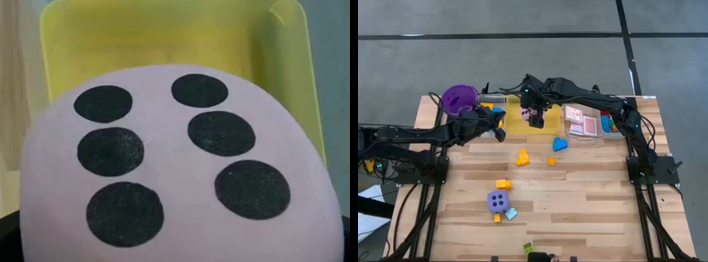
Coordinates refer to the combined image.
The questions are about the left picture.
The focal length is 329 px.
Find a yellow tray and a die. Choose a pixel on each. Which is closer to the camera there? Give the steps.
Yellow tray: pixel (124, 37), depth: about 26.2 cm
Die: pixel (175, 219), depth: about 7.0 cm
Compare the depths: 7.0 < 26.2
Answer: die
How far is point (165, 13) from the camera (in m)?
0.237
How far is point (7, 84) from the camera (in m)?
0.253
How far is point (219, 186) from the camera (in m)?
0.075
